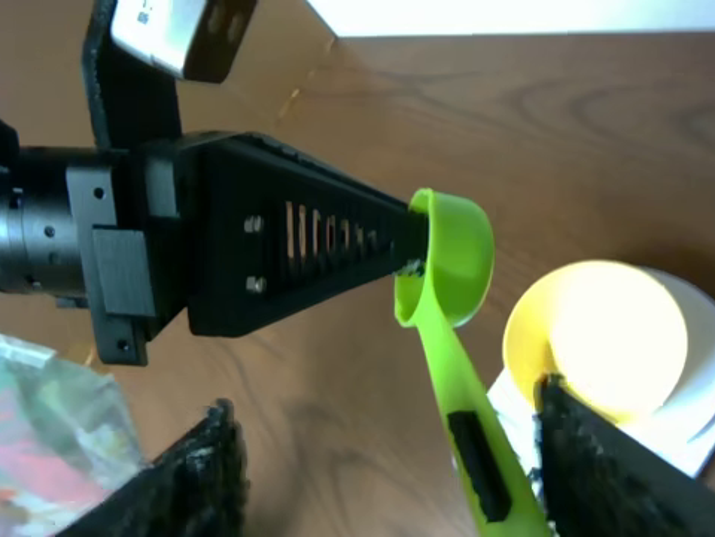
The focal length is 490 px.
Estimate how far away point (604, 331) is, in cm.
36.1
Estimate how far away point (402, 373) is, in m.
0.511
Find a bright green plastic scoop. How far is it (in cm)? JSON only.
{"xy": [458, 240], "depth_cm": 15.6}
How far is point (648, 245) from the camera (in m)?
0.413
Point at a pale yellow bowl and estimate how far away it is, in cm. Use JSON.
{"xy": [596, 330], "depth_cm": 36.5}
